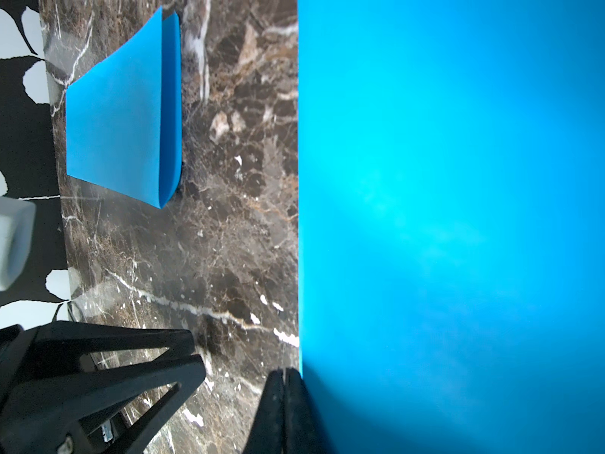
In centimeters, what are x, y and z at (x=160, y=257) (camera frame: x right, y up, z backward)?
(-11.1, -2.2, -18.9)

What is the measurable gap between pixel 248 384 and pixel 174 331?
0.193 feet

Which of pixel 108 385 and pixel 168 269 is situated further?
pixel 168 269

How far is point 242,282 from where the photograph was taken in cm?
13.0

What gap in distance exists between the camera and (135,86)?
166 millimetres

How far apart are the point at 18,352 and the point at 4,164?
50.1 centimetres

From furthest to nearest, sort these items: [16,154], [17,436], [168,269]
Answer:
[16,154] → [168,269] → [17,436]

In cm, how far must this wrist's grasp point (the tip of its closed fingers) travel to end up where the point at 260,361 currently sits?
3.8

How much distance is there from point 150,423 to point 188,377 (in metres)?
0.026

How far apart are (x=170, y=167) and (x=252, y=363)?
0.116 m

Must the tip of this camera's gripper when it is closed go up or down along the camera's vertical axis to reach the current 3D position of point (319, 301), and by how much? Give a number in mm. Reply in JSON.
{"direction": "up", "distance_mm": 25}

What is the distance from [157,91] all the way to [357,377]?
0.172 meters

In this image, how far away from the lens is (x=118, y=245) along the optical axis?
0.249 metres

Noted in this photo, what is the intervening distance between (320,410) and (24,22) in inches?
26.32

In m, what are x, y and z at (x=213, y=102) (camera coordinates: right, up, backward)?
(-0.046, 0.060, -0.129)

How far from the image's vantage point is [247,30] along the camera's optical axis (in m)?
0.110

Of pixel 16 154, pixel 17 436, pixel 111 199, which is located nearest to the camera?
pixel 17 436

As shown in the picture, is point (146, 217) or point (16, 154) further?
point (16, 154)

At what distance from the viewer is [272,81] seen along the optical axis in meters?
0.104

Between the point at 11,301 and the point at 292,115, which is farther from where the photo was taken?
the point at 11,301

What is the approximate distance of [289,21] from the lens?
0.096 meters

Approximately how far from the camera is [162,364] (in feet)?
0.439

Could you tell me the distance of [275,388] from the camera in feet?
0.257

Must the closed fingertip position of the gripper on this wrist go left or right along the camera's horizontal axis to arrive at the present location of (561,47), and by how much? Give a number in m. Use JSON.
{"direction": "right", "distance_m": 0.061}

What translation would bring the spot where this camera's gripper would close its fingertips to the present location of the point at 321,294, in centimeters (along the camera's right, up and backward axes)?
(1.5, 2.8, -0.5)

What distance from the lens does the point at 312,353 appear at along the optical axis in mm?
103

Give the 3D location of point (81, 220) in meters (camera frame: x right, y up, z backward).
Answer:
(-0.317, 0.008, -0.338)
